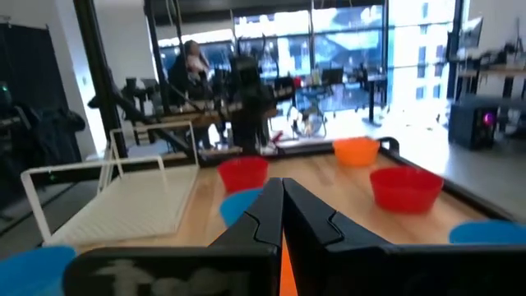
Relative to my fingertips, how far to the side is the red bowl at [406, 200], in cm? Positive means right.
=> +22.8
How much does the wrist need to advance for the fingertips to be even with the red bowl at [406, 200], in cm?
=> 28.5
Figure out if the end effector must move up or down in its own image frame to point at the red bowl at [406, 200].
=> down
